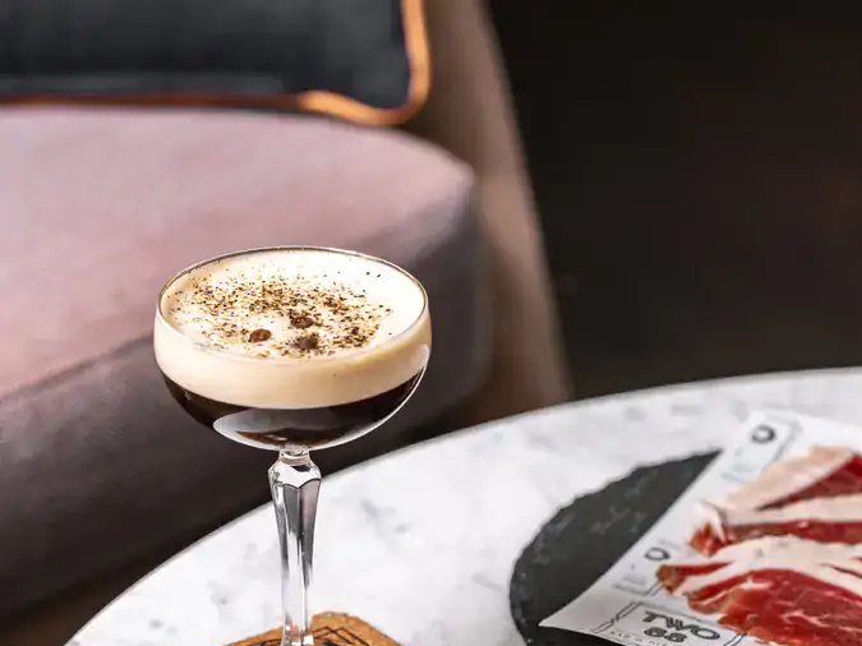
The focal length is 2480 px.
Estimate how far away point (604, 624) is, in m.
0.943
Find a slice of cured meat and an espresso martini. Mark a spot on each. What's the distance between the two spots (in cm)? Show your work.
Slice of cured meat: at (793, 488), depth ≈ 103.4 cm
Espresso martini: at (293, 345), depth ≈ 86.0 cm
Offset across the image ≈ 20.2 cm
Depth offset = 103.4 - 86.0 = 17.4 cm
Total distance = √(offset across the image² + depth offset²) = √(20.2² + 17.4²) = 26.7 cm
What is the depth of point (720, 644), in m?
0.927
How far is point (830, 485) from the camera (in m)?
1.038
